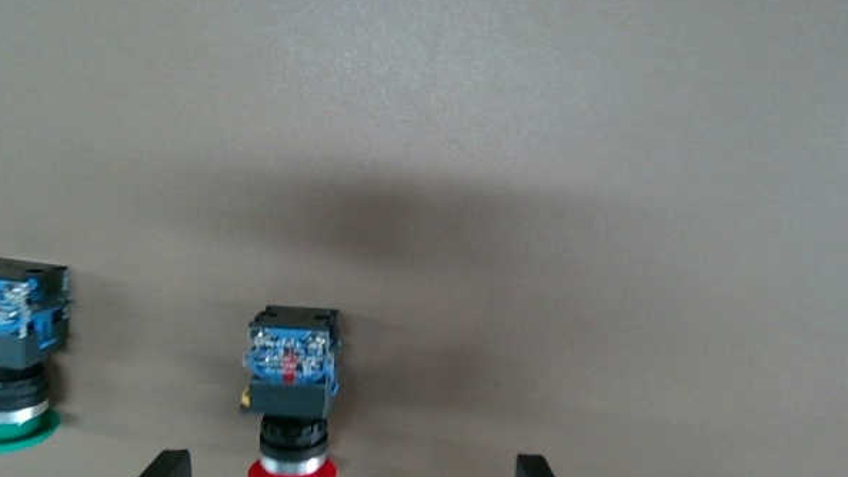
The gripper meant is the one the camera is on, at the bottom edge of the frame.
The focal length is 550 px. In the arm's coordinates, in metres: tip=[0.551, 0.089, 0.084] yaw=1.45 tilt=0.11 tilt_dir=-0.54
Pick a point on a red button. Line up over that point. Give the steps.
Red button: pixel (291, 472)
Going straight down, the gripper lands at: (377, 355)
Error right in the picture ~ -0.035 m
Error up in the picture ~ -0.041 m
Picture right, in the arm's axes = (cos(yaw), sin(yaw)) = (cos(1.45), sin(1.45)) = (0.121, 0.993)
Picture up, in the arm's axes = (-sin(yaw), cos(yaw)) = (-0.993, 0.121)
Move = error right * picture right + error up * picture up = -0.035 * (0.121, 0.993) + (-0.041) * (-0.993, 0.121) = (0.036, -0.040) m
New position = tip + move = (0.551, 0.089) + (0.036, -0.040) = (0.587, 0.049) m
Distance to move = sqrt(0.036**2 + (-0.040)**2) = 0.054 m
Lined up to begin with (within 0.02 m)? 0.054 >= 0.02, so no
